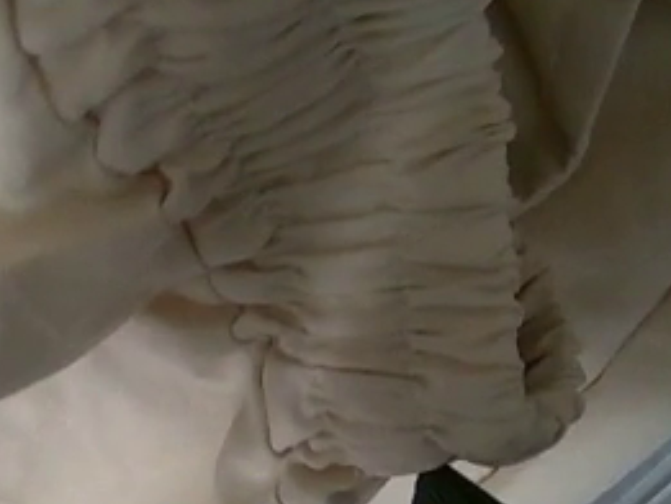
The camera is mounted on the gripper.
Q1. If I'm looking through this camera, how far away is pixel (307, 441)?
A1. 139 mm.

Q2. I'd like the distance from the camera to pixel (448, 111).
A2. 116 mm.

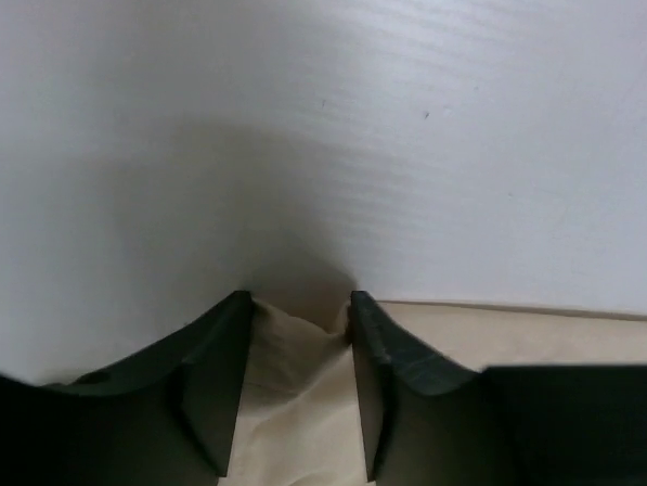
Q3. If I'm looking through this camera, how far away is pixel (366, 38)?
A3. 107 mm.

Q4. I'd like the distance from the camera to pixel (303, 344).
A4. 146 mm.

